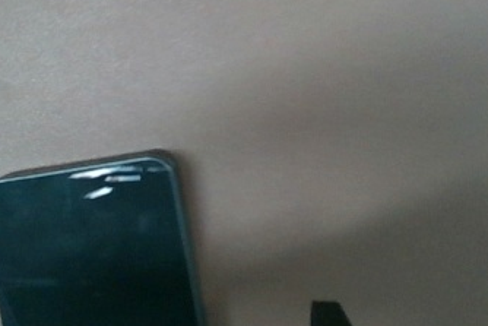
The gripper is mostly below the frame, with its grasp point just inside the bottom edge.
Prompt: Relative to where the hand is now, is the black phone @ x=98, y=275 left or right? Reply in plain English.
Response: Left, that's it.

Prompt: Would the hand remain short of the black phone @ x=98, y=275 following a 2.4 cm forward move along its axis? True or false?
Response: true

